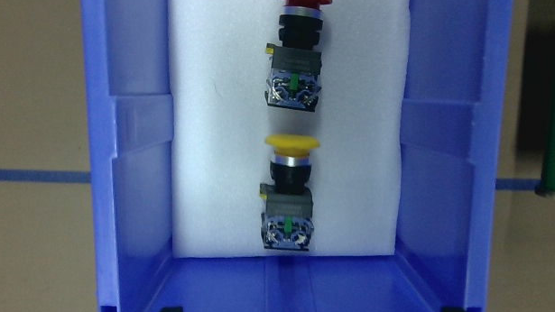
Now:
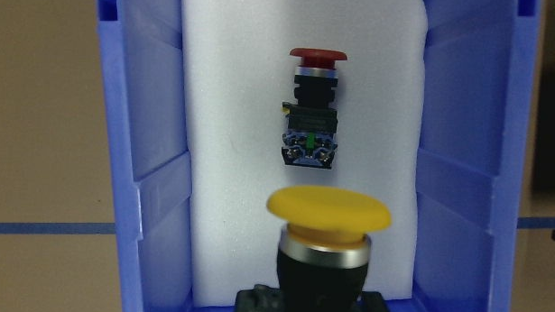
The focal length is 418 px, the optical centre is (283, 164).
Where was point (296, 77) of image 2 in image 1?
[281, 17]
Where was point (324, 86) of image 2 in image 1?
[309, 27]
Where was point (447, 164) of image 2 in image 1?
[430, 105]
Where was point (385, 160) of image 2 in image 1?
[370, 110]
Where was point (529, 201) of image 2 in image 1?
[513, 162]
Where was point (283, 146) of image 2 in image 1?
[267, 89]
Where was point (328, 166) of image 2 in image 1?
[312, 109]
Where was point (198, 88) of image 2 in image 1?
[182, 30]
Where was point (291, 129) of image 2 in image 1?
[275, 69]
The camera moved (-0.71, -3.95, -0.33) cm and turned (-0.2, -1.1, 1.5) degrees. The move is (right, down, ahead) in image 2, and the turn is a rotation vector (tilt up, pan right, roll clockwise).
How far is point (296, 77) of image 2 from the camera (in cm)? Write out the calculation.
In image 1: (281, 17)
Lens distortion: small
With the camera's turn undone = (281, 17) rotated by (0.2, 1.1, -1.5) degrees = (285, 15)
Parallax in y = 15 - 77 = -62 px
Pixels from centre = 15 - 164 = -149 px
Depth = (focal length * move down - pixels from centre * move ahead) / parallax = (418 * (-3.95) - (-149) * (-0.33)) / (-62) = (-1651.1 - 49.17) / (-62) = -1700.27 / (-62) = 27.4 cm
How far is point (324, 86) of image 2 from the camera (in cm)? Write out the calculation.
In image 1: (309, 27)
Lens distortion: small
With the camera's turn undone = (309, 27) rotated by (0.2, 1.1, -1.5) degrees = (313, 24)
Parallax in y = 24 - 86 = -62 px
Pixels from centre = 24 - 164 = -140 px
Depth = (focal length * move down - pixels from centre * move ahead) / parallax = (418 * (-3.95) - (-140) * (-0.33)) / (-62) = (-1651.1 - 46.2) / (-62) = -1697.3 / (-62) = 27.4 cm
